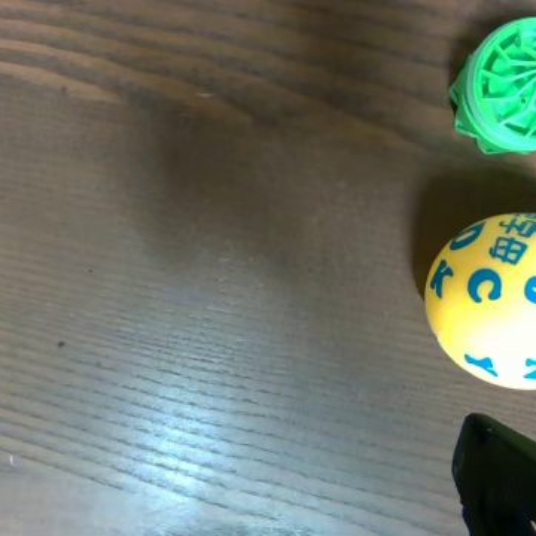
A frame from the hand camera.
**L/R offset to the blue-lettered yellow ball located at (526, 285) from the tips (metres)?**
0.102 metres right

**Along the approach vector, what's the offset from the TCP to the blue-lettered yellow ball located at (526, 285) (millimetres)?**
around 69 millimetres

